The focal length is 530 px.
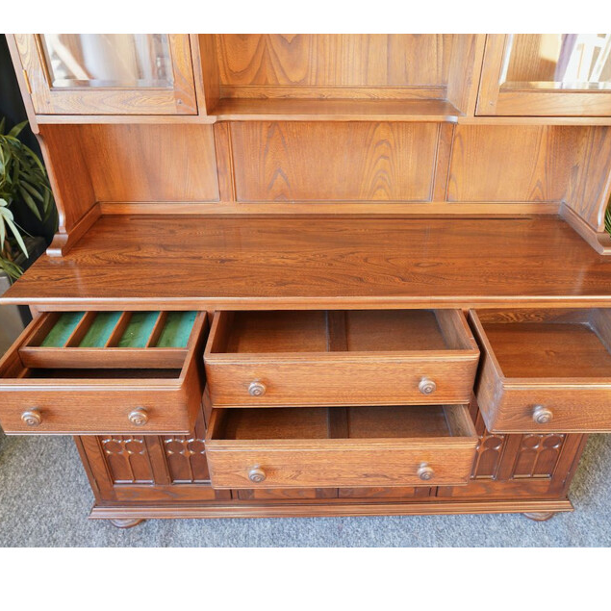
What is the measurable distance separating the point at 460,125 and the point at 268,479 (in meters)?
1.06

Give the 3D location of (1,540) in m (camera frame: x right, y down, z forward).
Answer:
(-0.84, 0.65, 1.53)

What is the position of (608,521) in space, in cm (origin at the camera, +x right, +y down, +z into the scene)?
(89, 64, 152)

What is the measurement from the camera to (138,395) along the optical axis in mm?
1103

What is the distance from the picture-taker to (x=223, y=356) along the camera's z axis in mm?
1143

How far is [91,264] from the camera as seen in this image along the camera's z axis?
1.33 m

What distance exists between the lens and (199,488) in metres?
1.49

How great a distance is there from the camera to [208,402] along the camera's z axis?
134cm

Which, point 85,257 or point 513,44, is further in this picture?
point 85,257

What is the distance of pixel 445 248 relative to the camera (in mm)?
1375

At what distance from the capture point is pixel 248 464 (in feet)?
4.01

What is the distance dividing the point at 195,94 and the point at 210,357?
0.60m

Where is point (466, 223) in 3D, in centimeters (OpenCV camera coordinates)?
(47, -24, 150)

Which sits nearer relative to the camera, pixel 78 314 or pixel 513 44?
pixel 513 44

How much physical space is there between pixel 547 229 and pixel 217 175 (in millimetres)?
951

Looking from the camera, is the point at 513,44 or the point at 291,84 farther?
the point at 291,84

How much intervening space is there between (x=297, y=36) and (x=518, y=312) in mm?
921

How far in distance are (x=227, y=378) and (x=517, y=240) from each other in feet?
2.81

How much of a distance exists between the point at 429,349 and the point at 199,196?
789mm

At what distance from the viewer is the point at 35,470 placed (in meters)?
1.74

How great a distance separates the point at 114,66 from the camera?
1.18m
